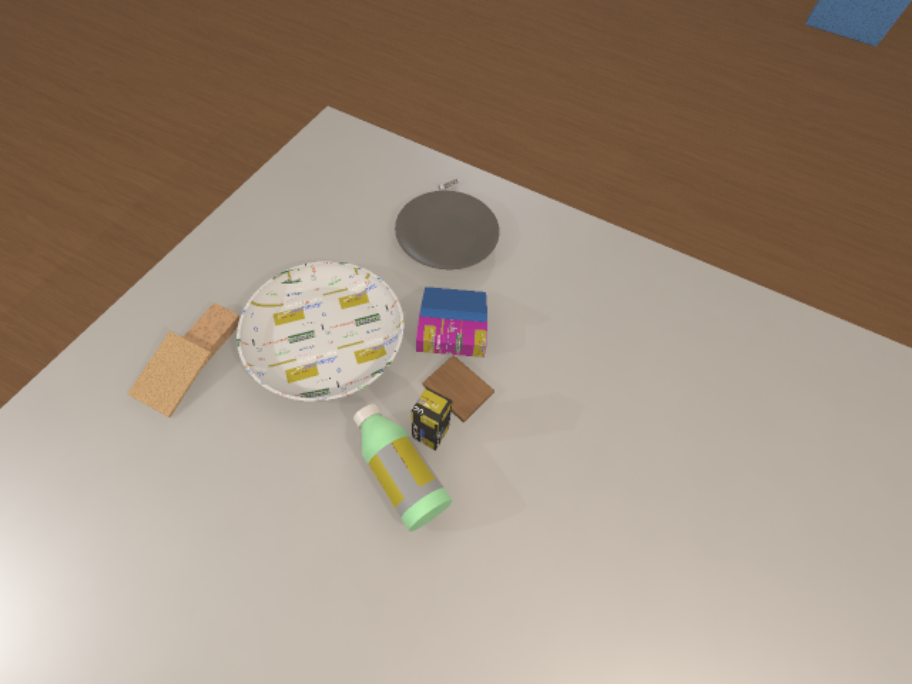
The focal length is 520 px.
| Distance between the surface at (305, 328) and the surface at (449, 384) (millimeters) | 205 |
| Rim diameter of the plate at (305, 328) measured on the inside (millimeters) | 199 |
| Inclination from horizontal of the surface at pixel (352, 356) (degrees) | 0 |
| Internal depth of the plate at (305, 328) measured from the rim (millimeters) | 23 |
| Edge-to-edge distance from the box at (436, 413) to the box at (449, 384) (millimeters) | 18 |
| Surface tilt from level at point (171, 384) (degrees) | 15 |
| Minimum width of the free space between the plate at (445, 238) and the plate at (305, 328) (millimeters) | 60 |
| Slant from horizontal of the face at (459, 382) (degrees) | 0 |
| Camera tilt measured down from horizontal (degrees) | 60 |
